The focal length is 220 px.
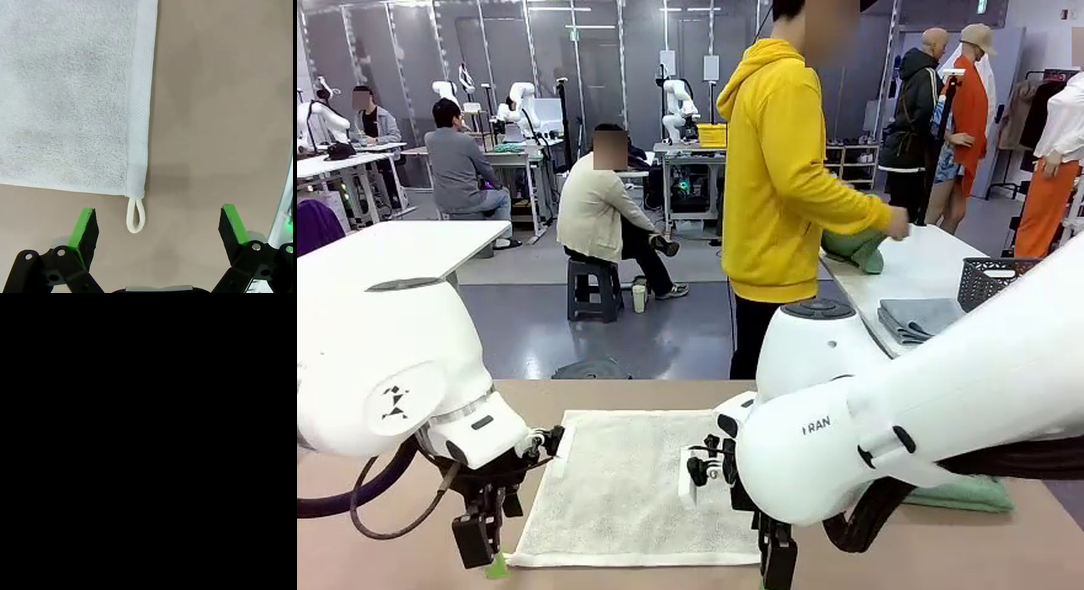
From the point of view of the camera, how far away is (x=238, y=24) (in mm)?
164

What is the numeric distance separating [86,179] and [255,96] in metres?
0.171

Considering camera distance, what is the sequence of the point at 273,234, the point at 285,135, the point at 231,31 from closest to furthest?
the point at 231,31 → the point at 285,135 → the point at 273,234

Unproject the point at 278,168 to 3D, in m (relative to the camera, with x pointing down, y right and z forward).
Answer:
(0.022, 0.133, 0.195)

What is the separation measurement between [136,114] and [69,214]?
0.118 meters

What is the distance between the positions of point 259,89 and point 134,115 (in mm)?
115

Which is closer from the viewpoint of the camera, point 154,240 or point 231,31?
point 231,31

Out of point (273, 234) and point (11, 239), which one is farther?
point (273, 234)

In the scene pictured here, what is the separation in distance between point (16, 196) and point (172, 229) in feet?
0.540

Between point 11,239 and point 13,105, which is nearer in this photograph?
point 13,105

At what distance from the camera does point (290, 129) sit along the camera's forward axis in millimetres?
186

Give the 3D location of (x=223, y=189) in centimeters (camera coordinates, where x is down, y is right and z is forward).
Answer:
(4.1, 7.3, 19.9)

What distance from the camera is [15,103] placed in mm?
179

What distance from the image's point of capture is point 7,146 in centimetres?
18.8

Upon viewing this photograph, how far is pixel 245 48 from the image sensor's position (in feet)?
0.557

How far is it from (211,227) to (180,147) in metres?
0.092

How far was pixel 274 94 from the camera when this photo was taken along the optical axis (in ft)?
0.586

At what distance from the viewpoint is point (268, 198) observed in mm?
203

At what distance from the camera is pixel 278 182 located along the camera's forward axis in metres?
0.199

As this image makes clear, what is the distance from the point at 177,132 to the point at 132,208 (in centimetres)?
8.2

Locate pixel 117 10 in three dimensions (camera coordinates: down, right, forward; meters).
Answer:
(-0.115, -0.026, 0.163)

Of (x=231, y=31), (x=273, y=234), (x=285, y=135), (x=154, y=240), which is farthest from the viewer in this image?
(x=273, y=234)

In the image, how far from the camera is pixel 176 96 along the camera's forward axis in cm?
18.0
